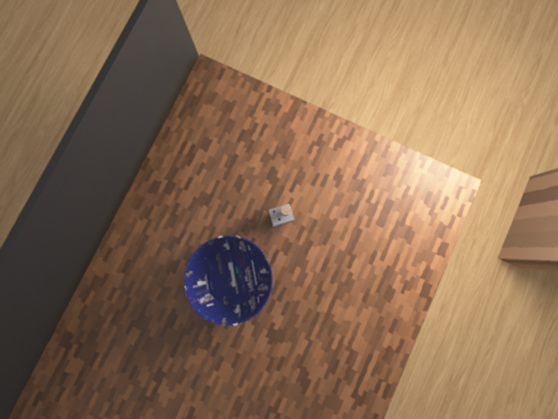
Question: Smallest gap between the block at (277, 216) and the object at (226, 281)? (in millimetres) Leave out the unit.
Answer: 79

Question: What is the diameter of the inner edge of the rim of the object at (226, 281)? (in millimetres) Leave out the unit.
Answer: 247

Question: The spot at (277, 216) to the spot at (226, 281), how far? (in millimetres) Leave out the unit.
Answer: 265

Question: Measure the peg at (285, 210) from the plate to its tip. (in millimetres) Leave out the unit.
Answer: 34

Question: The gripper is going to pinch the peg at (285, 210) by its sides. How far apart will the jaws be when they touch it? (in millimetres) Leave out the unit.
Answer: 26

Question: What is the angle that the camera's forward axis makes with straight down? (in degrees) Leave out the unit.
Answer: 7

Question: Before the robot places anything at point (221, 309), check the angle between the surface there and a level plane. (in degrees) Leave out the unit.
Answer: 58

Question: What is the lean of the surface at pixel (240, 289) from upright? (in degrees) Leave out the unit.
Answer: 90

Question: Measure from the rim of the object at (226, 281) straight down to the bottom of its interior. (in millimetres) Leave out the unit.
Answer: 106

